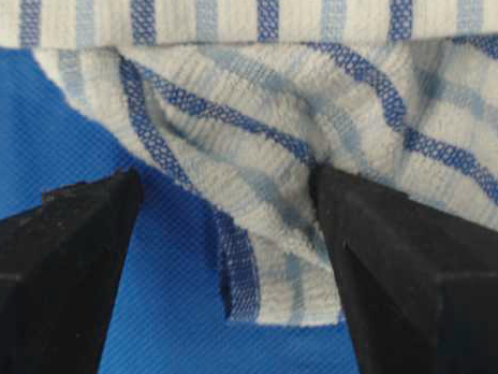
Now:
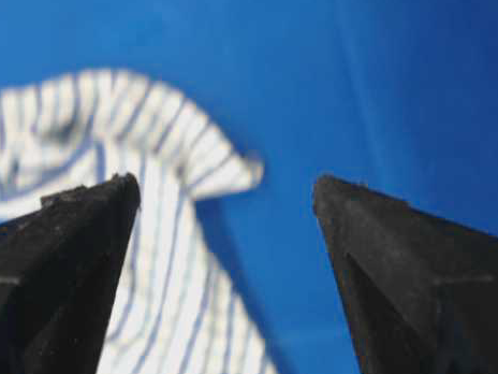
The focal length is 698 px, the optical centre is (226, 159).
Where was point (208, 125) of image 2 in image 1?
out of view
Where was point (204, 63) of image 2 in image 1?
out of view
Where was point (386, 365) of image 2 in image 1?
on the gripper
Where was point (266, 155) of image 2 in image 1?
out of view
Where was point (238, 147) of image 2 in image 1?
out of view
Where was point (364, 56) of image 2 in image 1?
out of view
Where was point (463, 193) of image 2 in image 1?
out of view
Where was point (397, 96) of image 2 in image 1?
out of view
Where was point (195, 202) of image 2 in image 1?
out of view
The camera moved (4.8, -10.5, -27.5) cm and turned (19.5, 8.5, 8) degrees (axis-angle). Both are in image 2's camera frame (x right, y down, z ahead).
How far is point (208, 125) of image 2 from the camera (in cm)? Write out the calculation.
Match in image 1: out of view, so can't triangulate
Estimated depth ≈ 48.3 cm
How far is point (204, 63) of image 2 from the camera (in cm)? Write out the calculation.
Match in image 1: out of view, so can't triangulate
Estimated depth ≈ 50.8 cm
